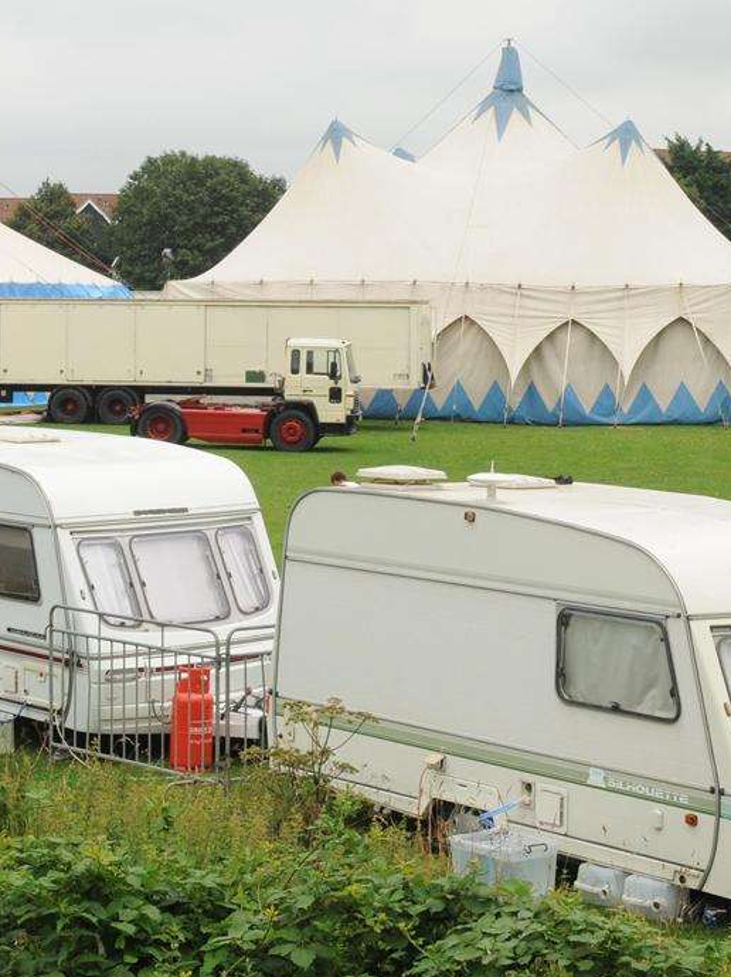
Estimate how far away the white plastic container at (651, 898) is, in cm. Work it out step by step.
Opposite edges: (622, 889), (688, 908)
Real size ≈ 31.5 cm
Size in pixels = sqrt((688 - 622)^2 + (908 - 889)^2) = 69 px
Focal length ≈ 1820 px
Distance from the camera = focal length * real size / size in pixels = 1820 * 31.5 / 69 = 830.9 cm
